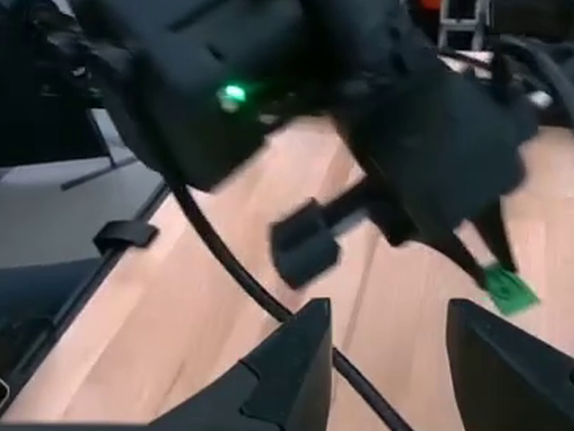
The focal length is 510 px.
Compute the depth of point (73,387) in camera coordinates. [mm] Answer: ~383mm
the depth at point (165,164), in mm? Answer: ~196mm
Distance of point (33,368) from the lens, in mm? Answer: ~401mm
